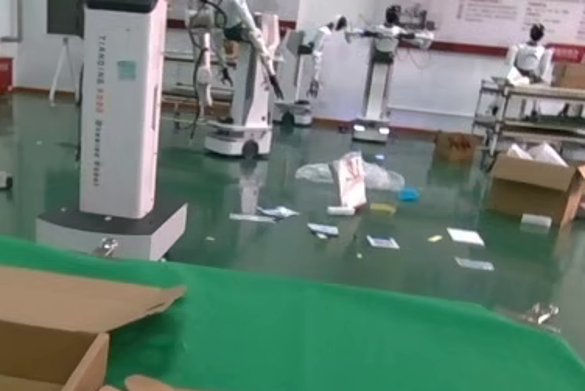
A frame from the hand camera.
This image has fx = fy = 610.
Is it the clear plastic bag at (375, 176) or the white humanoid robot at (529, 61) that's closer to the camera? The clear plastic bag.
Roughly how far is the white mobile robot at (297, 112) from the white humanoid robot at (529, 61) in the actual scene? 91.9 inches.
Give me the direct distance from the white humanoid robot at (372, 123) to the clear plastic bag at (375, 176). 77.3 inches.
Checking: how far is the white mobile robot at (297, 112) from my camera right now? 269.7 inches.
